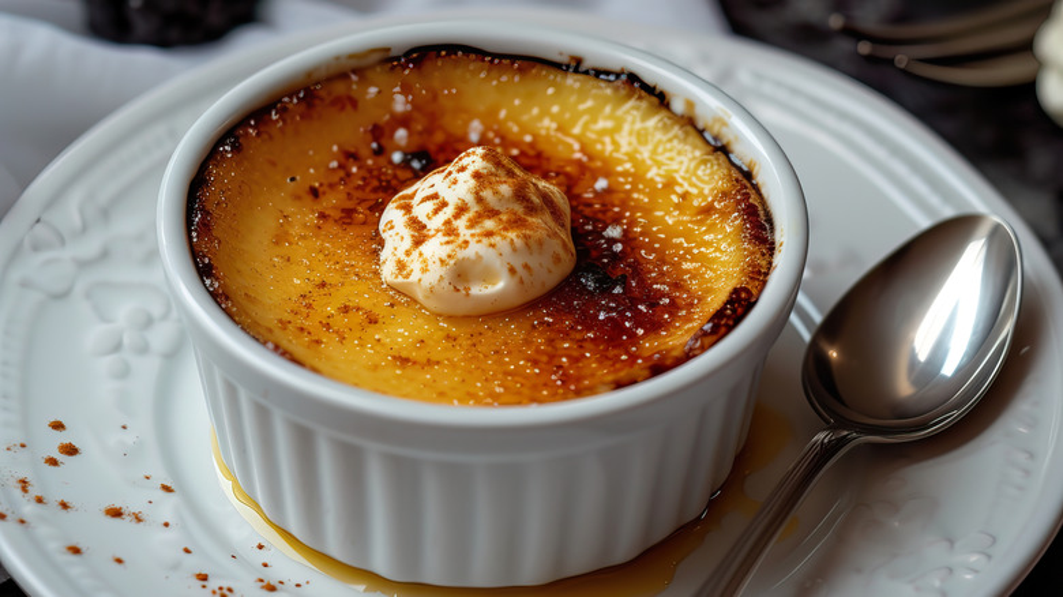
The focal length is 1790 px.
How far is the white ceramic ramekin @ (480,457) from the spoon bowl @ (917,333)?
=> 8.1 centimeters
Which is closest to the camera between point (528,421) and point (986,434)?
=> point (528,421)
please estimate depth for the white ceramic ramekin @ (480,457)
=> 22.5 centimeters
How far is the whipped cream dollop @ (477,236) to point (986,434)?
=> 8.0 centimeters
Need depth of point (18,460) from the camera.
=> 24.9 centimeters
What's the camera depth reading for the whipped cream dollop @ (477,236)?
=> 24.7 centimeters
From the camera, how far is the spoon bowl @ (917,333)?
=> 27.1 centimeters
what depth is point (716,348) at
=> 23.2 centimeters
